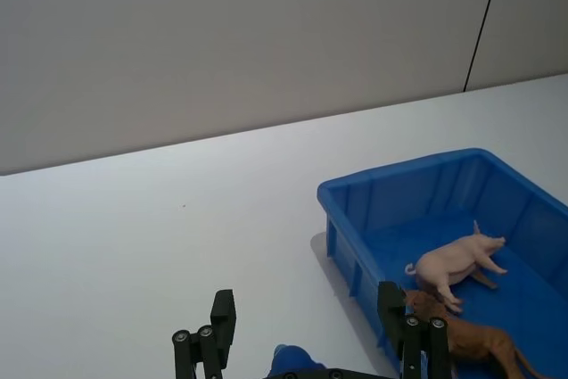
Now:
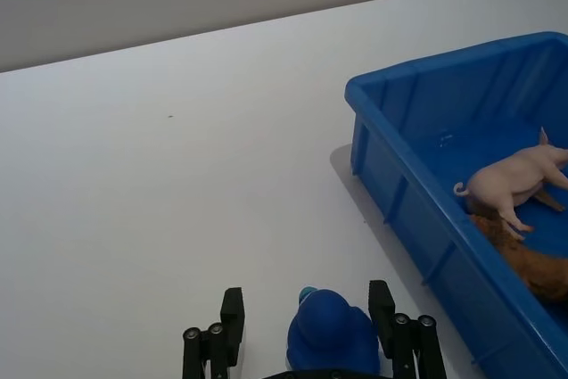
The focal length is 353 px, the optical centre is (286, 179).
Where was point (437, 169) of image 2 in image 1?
[395, 253]
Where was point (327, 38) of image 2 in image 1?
[314, 143]
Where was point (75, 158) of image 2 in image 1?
[105, 237]
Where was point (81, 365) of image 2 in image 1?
out of view
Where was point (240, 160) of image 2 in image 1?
[237, 242]
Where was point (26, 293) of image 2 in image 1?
[58, 347]
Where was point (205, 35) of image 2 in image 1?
[216, 138]
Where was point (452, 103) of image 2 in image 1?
[406, 200]
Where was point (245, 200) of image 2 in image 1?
[239, 275]
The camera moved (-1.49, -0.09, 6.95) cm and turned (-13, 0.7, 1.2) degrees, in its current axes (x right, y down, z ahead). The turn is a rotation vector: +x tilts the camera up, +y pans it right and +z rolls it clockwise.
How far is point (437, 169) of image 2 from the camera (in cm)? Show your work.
Match in image 1: (395, 253)
Lens distortion: small
Corrected for the turn = (395, 253) rotated by (13, -0.7, -1.2) degrees = (389, 170)
Parallax in x = 389 - 437 = -48 px
Pixels from centre = 389 - 286 = 103 px
Depth = (focal length * move right - pixels from centre * move ahead) / parallax = (353 * (-1.49) - 103 * 6.95) / (-48) = (-525.97 - 715.85) / (-48) = -1241.82 / (-48) = 25.9 cm
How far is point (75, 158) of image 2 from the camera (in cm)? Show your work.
Match in image 1: (105, 237)
Lens distortion: small
Corrected for the turn = (105, 237) rotated by (13, -0.7, -1.2) degrees = (102, 160)
Parallax in x = 102 - 75 = 27 px
Pixels from centre = 102 - 286 = -184 px
Depth = (focal length * move right - pixels from centre * move ahead) / parallax = (353 * (-1.49) - (-184) * 6.95) / 27 = (-525.97 - (-1278.8)) / 27 = 752.83 / 27 = 27.9 cm
